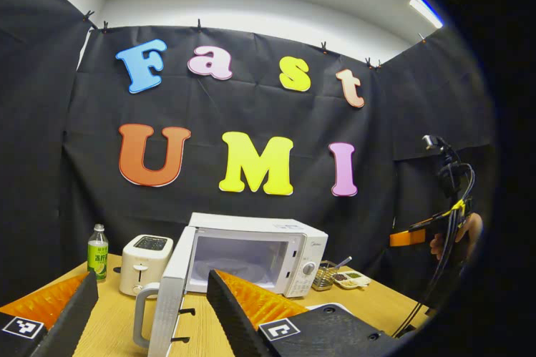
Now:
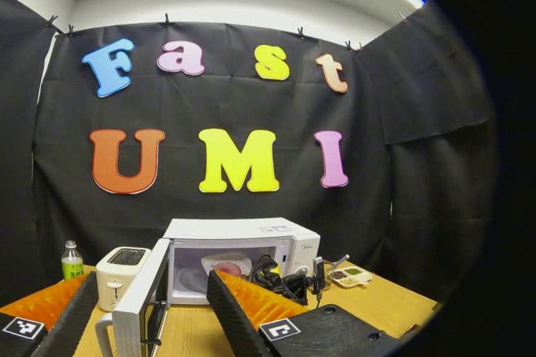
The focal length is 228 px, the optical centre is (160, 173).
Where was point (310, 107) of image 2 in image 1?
[328, 119]
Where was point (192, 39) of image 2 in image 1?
[221, 45]
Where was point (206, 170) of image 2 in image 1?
[226, 170]
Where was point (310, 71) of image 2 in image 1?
[330, 85]
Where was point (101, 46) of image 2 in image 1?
[135, 45]
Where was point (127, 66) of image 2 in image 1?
[159, 65]
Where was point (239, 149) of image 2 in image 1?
[258, 153]
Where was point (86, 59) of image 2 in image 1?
[120, 55]
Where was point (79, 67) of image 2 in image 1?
[112, 62]
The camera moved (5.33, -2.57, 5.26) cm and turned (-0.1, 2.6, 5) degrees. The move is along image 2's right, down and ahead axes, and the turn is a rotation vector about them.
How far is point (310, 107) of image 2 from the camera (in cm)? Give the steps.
Same point in image 1: (328, 119)
Lens distortion: too large to triangulate
Depth ≈ 84.7 cm
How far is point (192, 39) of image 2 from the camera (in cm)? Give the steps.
Same point in image 1: (221, 45)
Lens distortion: too large to triangulate
Depth ≈ 93.4 cm
